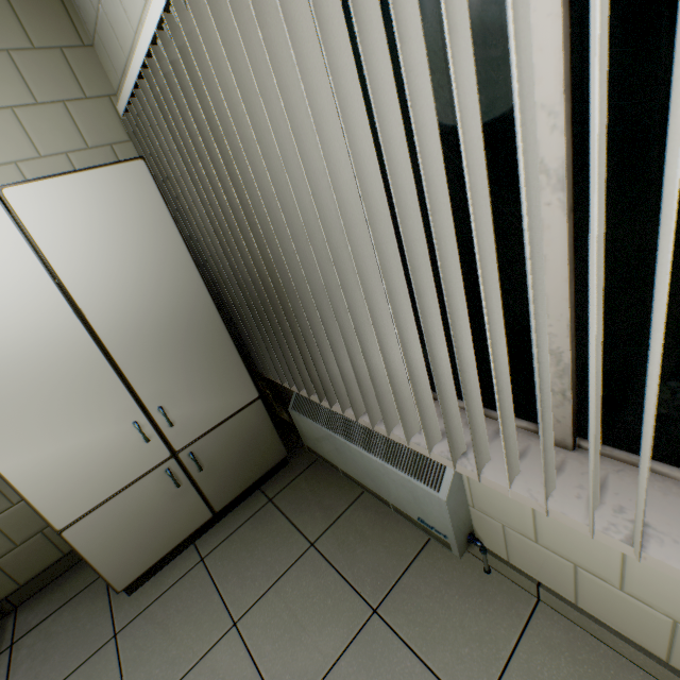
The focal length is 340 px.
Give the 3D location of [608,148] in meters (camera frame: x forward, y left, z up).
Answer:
(0.73, -0.57, 0.41)

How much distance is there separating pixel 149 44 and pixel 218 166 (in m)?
0.49

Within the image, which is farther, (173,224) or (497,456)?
(173,224)

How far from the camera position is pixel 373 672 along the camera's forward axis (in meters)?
1.36

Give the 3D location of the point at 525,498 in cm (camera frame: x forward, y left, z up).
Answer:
(104, -57, -48)

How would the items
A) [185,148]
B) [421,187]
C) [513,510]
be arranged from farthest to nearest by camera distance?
[185,148] > [513,510] > [421,187]

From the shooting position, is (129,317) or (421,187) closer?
(421,187)

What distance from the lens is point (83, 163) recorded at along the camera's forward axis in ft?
6.75

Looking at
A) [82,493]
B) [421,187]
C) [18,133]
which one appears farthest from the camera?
[18,133]

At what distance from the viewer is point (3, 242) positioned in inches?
55.8

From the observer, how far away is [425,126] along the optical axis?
0.73m

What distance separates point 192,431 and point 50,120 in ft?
6.44

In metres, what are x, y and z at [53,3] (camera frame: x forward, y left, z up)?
(1.88, 1.59, 1.86)

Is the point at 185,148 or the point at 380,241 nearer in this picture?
the point at 380,241

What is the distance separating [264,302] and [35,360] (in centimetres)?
105

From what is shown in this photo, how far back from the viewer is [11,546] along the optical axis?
2.11m

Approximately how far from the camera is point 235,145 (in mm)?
1242

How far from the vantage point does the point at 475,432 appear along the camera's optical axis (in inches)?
42.1

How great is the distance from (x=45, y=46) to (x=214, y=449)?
2.48 meters

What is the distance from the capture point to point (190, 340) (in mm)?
1945

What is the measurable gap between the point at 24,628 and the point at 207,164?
2.82m

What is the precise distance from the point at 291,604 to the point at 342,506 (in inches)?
22.0

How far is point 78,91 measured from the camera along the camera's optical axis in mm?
1998
